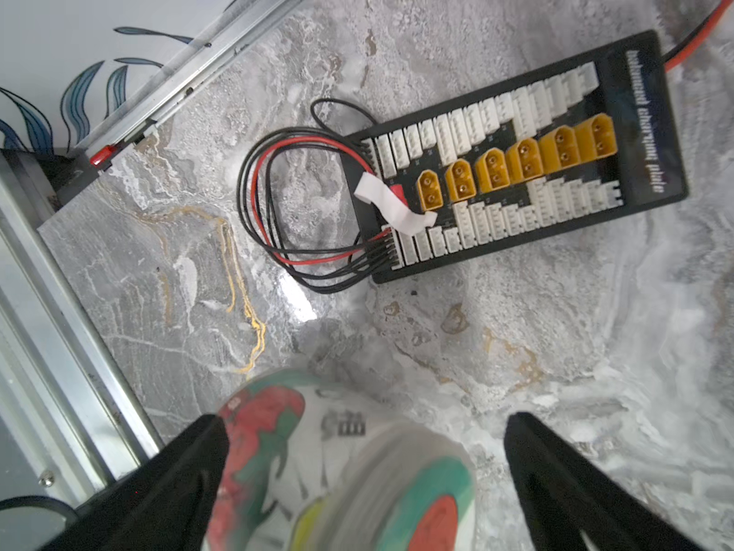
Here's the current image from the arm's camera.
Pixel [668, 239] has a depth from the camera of 0.144 meters.
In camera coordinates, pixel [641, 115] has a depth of 0.124 meters.
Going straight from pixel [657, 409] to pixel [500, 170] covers 0.138 meters.
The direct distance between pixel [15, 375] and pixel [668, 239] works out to 0.378 meters.
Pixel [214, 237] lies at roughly 0.173 meters from the camera.
